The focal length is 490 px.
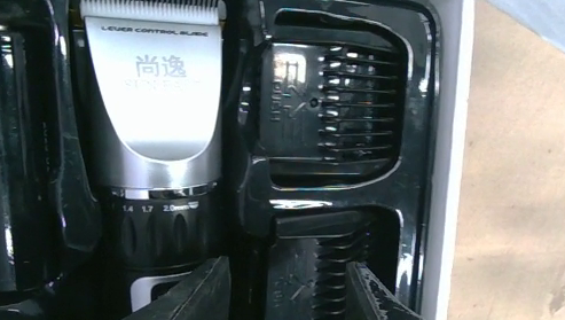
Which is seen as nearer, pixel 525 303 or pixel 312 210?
pixel 312 210

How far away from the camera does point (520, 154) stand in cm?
27.8

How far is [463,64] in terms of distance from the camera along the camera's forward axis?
0.555 feet

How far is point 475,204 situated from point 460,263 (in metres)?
0.03

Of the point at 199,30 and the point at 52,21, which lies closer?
the point at 52,21

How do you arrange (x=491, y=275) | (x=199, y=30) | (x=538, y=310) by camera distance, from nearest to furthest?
1. (x=199, y=30)
2. (x=491, y=275)
3. (x=538, y=310)

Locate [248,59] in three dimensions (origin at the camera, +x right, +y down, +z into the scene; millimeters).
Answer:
(-10, -30, 152)

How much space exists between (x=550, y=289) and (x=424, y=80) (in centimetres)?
22.6

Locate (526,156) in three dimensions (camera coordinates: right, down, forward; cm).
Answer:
(14.3, -0.2, 28.1)

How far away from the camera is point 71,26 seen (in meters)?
0.14

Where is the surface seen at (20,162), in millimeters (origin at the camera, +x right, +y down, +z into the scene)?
(-65, 1, 126)

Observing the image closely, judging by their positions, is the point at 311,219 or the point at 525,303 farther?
the point at 525,303

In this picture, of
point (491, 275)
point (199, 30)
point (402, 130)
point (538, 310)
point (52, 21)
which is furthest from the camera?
point (538, 310)

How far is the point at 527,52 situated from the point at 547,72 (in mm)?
21

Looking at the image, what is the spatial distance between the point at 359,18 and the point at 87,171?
0.304 ft

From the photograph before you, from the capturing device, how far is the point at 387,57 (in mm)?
166

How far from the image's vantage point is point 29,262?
13.0cm

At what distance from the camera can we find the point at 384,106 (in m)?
0.17

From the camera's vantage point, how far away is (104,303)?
0.14 meters

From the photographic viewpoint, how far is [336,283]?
169 mm

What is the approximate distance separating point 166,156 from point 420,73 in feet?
0.29

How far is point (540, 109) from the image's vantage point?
0.28 m

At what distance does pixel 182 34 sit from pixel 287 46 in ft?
0.10
